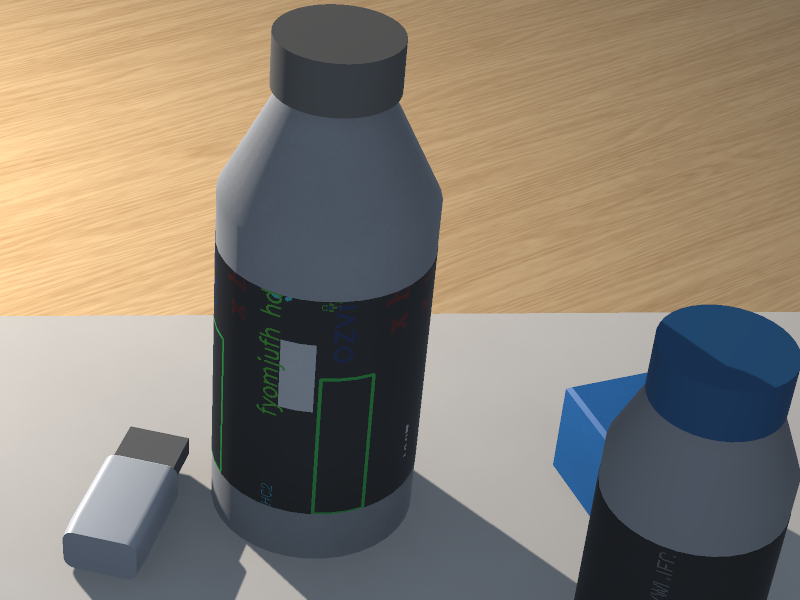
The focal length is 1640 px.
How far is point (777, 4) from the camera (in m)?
1.52
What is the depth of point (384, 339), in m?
0.38
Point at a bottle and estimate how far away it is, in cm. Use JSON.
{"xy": [698, 465], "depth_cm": 33.3}
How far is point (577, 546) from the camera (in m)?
0.42
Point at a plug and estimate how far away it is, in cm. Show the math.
Location: (126, 505)
Opposite edges: (92, 483), (165, 520)
Apparent span = √((165 - 92)² + (520 - 483)²) = 82 px
Physical span ≈ 2.0 cm
Distance from the camera = focal length × physical span / apparent span = 1640 × 2.0 / 82 = 40.0 cm
